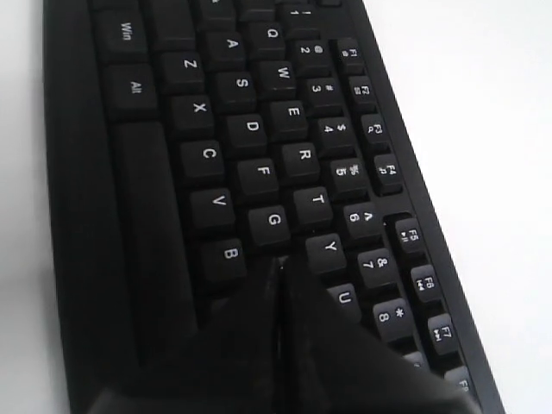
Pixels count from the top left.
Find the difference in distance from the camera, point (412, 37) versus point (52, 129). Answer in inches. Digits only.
3.6
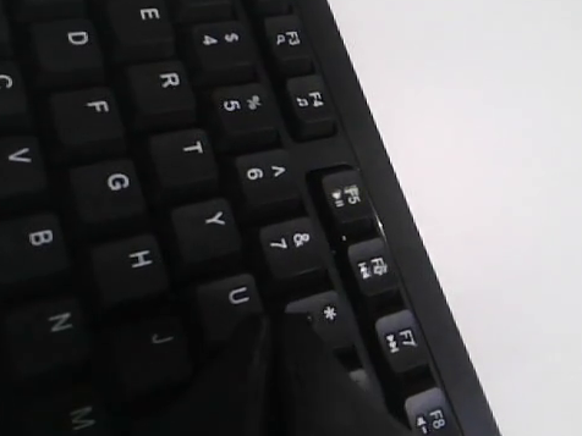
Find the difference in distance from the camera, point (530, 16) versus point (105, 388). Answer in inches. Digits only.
4.7
